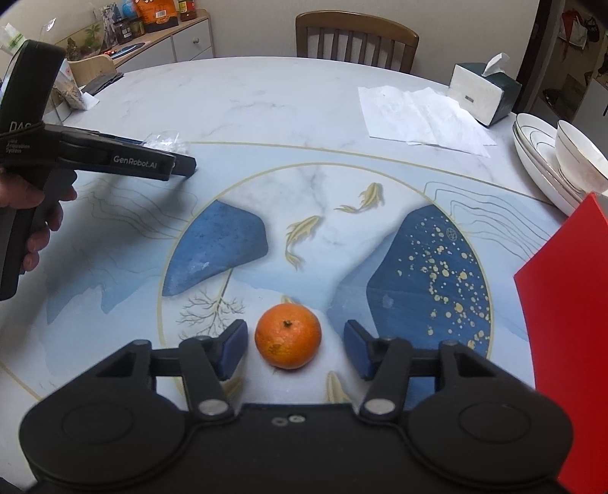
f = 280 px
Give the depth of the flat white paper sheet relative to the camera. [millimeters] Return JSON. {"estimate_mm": 319}
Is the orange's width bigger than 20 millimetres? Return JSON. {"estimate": true}
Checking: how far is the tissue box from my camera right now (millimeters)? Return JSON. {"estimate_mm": 296}
